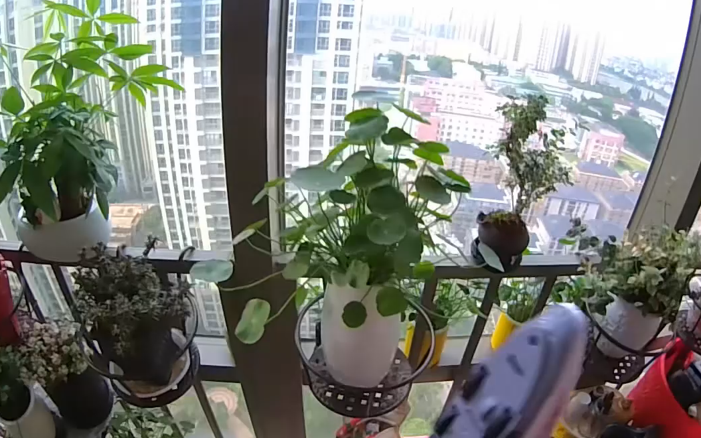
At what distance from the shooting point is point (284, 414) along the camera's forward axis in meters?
0.924

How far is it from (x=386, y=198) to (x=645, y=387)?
1069 mm

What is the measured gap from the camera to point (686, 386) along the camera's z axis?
740 mm

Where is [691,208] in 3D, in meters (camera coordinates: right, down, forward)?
(0.739, -0.024, 0.673)

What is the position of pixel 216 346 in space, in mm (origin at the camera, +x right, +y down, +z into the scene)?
(-285, 267, 812)

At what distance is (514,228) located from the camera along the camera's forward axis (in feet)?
2.198

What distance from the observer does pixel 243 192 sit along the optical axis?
0.593m

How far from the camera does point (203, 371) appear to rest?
0.870 m

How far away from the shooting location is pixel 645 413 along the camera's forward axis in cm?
82.7

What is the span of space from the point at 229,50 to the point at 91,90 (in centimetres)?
31.3

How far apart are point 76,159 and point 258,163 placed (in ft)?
0.935

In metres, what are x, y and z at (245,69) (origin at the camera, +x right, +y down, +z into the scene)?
(-0.140, -0.196, 0.507)

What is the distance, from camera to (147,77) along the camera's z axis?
553 mm

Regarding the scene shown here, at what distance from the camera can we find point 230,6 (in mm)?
463

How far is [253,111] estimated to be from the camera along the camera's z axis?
1.768ft
